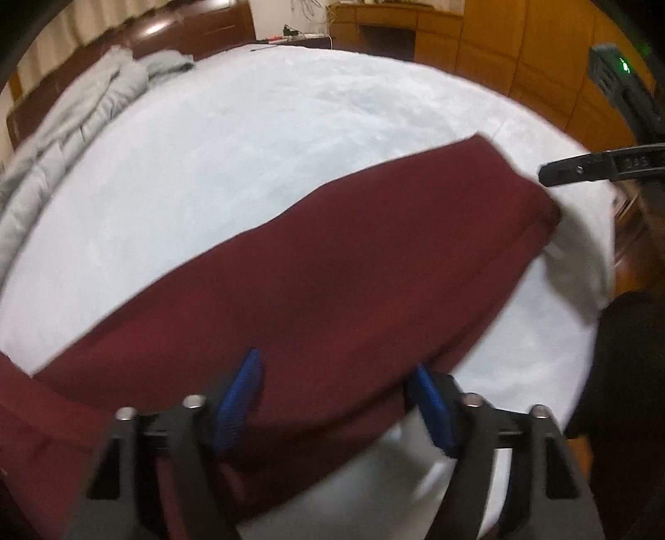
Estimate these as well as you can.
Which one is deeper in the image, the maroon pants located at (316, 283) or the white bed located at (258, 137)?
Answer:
The white bed.
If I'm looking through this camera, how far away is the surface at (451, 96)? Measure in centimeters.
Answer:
Around 33.6 centimeters.
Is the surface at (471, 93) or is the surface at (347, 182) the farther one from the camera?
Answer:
The more distant is the surface at (471, 93).
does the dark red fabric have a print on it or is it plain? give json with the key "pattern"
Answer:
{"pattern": "plain"}
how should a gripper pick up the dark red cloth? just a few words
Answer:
pinch an edge and lift gently
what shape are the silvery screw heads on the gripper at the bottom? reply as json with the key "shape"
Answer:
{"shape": "round"}
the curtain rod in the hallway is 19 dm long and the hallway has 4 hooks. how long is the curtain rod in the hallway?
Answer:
the curtain rod in the hallway is 19 dm long.
